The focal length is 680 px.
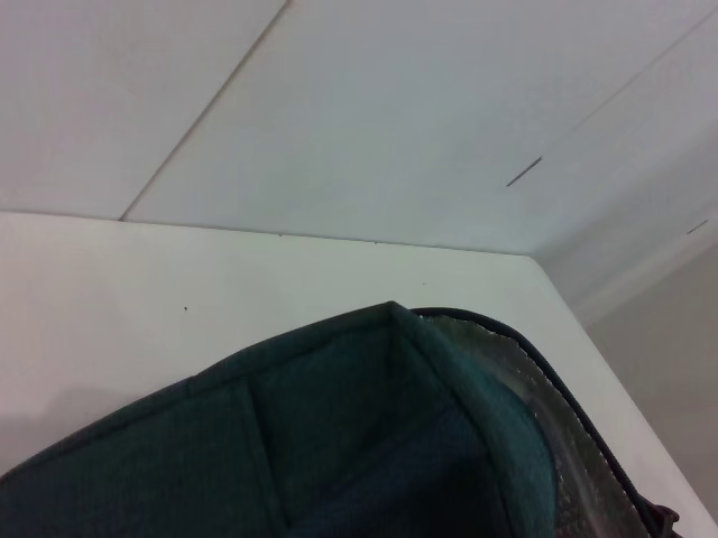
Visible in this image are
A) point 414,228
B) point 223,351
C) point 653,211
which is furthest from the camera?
point 653,211

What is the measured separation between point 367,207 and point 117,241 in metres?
0.222

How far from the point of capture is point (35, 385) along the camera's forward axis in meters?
0.336

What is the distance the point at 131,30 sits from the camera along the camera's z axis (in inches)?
12.56

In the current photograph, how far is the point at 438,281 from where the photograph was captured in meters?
0.688

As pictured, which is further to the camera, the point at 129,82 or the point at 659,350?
the point at 659,350

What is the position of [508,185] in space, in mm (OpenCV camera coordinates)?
(154, -85, 675)

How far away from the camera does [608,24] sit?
501 mm

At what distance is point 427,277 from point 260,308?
0.241 metres

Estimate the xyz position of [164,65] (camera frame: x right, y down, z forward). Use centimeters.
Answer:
(-9.4, -10.4, 34.6)

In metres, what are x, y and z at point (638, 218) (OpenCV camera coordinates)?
(0.414, -0.078, 0.995)

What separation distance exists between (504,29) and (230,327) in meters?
0.265

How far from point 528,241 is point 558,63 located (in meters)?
0.369

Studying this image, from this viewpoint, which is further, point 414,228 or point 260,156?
point 414,228

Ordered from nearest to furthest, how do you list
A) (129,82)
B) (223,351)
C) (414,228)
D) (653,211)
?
1. (129,82)
2. (223,351)
3. (414,228)
4. (653,211)

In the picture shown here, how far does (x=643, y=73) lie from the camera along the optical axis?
0.597 meters

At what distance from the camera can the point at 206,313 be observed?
1.455ft

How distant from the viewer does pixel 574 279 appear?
3.750 feet

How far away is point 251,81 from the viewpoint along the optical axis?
383 millimetres

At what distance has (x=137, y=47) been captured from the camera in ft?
1.077

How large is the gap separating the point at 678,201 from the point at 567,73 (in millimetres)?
570

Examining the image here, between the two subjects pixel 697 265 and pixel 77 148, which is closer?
pixel 77 148

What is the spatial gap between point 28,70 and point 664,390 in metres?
1.505
